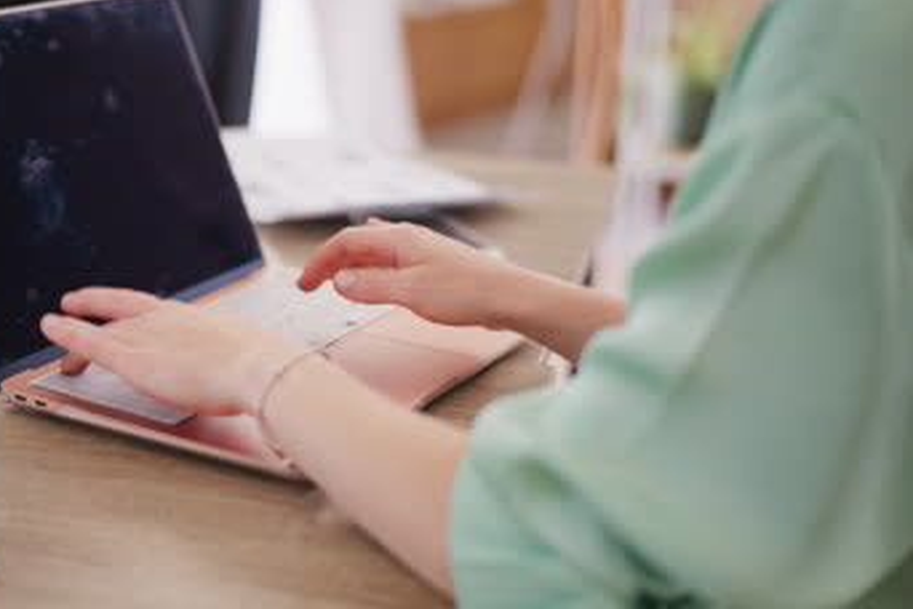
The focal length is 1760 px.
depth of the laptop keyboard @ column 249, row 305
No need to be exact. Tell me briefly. Around 1.02 meters.
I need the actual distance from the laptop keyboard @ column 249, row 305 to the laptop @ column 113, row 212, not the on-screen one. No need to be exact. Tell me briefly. Close to 0.10 meters.
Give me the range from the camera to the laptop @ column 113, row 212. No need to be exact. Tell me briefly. About 1.01 meters from the camera.
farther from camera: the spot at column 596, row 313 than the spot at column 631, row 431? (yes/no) Yes.
